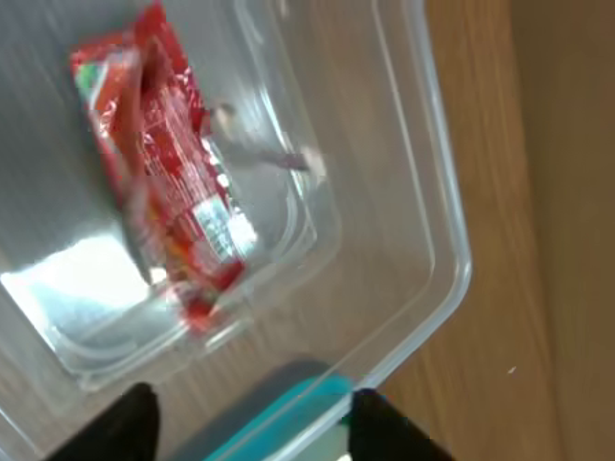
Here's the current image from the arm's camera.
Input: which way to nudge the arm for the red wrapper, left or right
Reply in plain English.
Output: Looks like left.
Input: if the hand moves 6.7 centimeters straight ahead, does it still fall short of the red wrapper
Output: Yes.
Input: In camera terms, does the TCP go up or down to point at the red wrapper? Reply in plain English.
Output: Nudge it up.
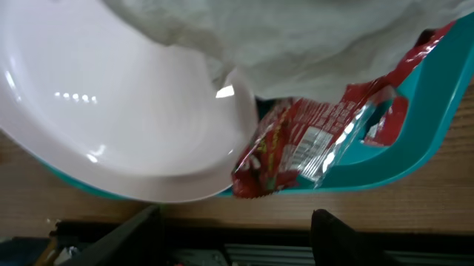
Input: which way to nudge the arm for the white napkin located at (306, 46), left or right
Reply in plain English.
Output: Looks like right.
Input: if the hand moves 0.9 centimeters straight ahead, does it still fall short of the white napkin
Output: Yes.
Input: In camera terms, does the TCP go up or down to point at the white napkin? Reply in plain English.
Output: Nudge it up.
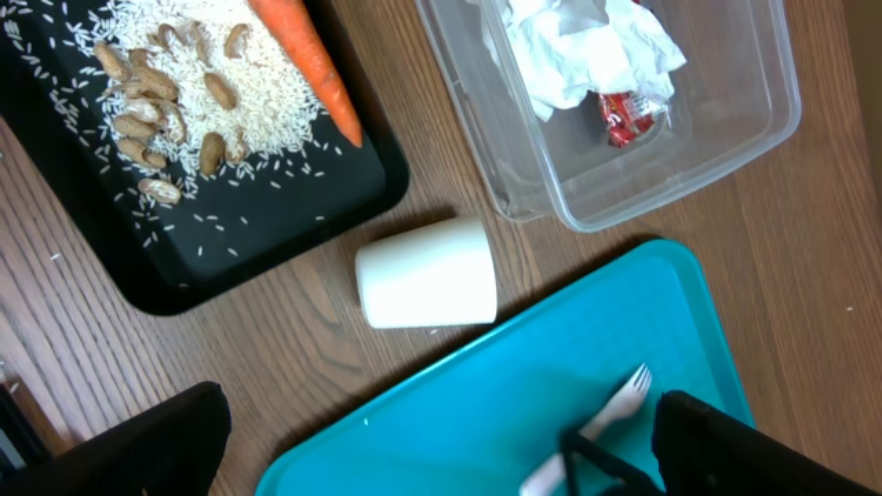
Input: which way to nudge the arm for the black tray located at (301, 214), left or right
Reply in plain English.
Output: Looks like left.
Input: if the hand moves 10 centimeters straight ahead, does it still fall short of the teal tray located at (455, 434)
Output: Yes.
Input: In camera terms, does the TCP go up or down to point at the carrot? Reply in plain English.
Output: Nudge it up.
